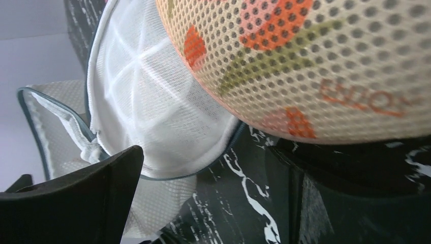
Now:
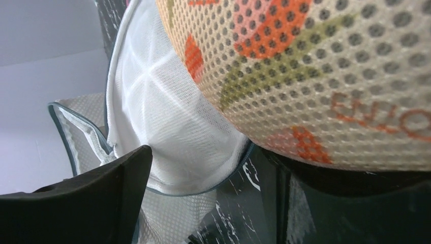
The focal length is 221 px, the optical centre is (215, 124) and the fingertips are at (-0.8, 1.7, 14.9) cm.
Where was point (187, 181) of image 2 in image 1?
[175, 165]
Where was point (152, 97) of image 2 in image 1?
[142, 84]
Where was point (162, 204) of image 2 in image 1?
[144, 191]
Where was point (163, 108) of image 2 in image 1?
[154, 95]
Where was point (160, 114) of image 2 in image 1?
[150, 100]
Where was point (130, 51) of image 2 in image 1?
[116, 38]
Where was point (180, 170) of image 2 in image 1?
[168, 155]
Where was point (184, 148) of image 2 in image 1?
[173, 134]
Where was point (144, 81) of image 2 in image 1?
[133, 68]
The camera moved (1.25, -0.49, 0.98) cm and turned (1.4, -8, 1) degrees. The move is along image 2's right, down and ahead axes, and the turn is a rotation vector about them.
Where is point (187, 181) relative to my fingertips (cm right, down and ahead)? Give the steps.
In image 1: (175, 165)
Lens distortion: small
Without the rotation = (175, 165) rotated by (-1.4, 8, -1) degrees = (207, 170)
Shift in x = 207 - 187 = 20 px
Pixels from centre = 207 - 215 = -8 px
Depth = (focal length * move right - pixels from centre * move ahead) / shift = (221 * 1.25 - (-8) * 0.98) / 20 = (276.25 - (-7.84)) / 20 = 284.09 / 20 = 14.2 cm
Right of the camera = (x - centre x) * depth / focal length = (187 - 215) * 14.2 / 221 = -1.8 cm
Down from the camera = (y - centre y) * depth / focal length = (181 - 124) * 14.2 / 221 = 3.7 cm
From the fingertips = (right, down, depth) - fingertips = (-1.8, 3.7, 14.2) - (-0.8, 1.7, 14.9) = (-1.0, 2.0, -0.7) cm
Between the fingers? yes
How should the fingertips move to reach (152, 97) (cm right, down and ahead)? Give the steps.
In image 1: (142, 84)
Lens distortion: small
Without the rotation = (142, 84) rotated by (-1.4, 8, -1) degrees = (175, 92)
Shift in x = 175 - 152 = 23 px
Pixels from centre = 175 - 215 = -40 px
Depth = (focal length * move right - pixels from centre * move ahead) / shift = (221 * 1.25 - (-40) * 0.98) / 23 = (276.25 - (-39.2)) / 23 = 315.45 / 23 = 13.7 cm
Right of the camera = (x - centre x) * depth / focal length = (152 - 215) * 13.7 / 221 = -3.9 cm
Down from the camera = (y - centre y) * depth / focal length = (97 - 124) * 13.7 / 221 = -1.7 cm
From the fingertips = (right, down, depth) - fingertips = (-3.9, -1.7, 13.7) - (-0.8, 1.7, 14.9) = (-3.1, -3.4, -1.2) cm
Between the fingers? no
